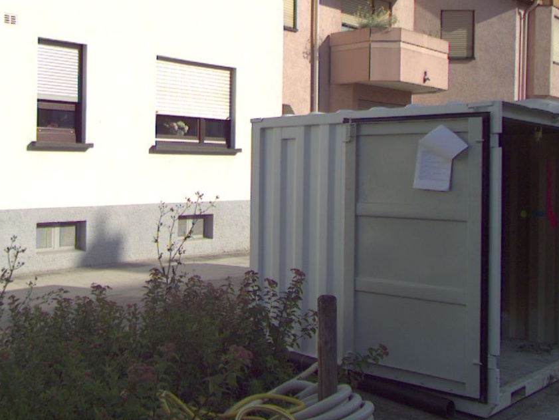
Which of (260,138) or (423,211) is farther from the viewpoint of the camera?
(260,138)

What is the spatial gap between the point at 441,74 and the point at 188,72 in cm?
921

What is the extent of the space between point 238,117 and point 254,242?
19.3ft

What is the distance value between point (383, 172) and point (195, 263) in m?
5.20

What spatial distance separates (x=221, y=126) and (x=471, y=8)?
1162 centimetres

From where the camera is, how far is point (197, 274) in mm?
8570

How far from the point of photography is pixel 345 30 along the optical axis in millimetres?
16265

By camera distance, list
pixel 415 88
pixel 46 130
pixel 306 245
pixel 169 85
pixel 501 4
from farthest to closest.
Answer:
1. pixel 501 4
2. pixel 415 88
3. pixel 169 85
4. pixel 46 130
5. pixel 306 245

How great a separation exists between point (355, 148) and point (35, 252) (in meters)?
4.98

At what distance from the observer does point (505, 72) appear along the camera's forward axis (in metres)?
20.3

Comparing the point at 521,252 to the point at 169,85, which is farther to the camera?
the point at 169,85

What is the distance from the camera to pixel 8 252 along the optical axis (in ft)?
25.6

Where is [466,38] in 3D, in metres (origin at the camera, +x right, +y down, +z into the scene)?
(5.21, -4.74, 20.10)

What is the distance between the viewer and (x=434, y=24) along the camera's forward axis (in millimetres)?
19888

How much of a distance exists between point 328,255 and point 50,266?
4561mm

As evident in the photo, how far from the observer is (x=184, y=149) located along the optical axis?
10.1m

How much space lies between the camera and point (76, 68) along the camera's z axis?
8530 millimetres

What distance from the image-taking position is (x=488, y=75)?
66.3ft

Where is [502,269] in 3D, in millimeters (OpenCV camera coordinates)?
(1904, 486, 6403)

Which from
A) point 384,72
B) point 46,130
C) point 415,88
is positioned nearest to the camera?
point 46,130

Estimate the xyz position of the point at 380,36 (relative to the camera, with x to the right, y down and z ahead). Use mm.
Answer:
(2288, -3861, 15924)

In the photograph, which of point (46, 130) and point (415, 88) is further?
point (415, 88)

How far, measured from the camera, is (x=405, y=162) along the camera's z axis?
15.2 feet
